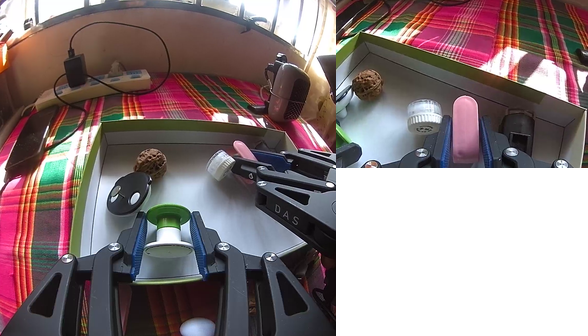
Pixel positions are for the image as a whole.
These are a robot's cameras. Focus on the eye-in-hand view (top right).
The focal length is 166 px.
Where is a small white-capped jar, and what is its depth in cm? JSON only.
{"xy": [424, 117], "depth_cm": 10.9}
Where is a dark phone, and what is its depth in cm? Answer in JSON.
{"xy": [341, 24], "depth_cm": 22.6}
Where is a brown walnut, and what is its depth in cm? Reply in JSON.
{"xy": [368, 84], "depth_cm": 13.0}
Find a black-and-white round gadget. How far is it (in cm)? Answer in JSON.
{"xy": [340, 104], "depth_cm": 11.3}
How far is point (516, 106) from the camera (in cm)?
13.2
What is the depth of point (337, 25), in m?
0.227
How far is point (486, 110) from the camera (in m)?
0.140
